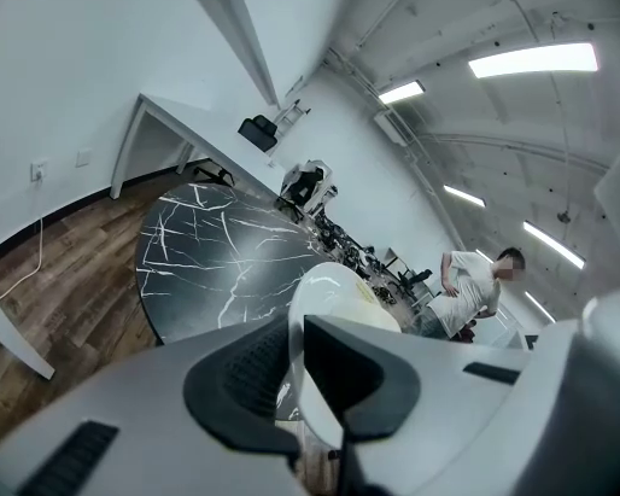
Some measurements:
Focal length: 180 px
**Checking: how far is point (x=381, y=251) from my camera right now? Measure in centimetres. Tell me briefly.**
Along the camera's viewing axis, point (x=381, y=251) is 562 cm out.

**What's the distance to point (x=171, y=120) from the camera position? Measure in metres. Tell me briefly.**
Point (x=171, y=120) has a depth from the camera of 0.64 m.

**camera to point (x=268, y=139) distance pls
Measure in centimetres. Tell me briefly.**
In camera coordinates, point (x=268, y=139) has a depth of 198 cm.

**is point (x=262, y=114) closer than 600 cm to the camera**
Yes

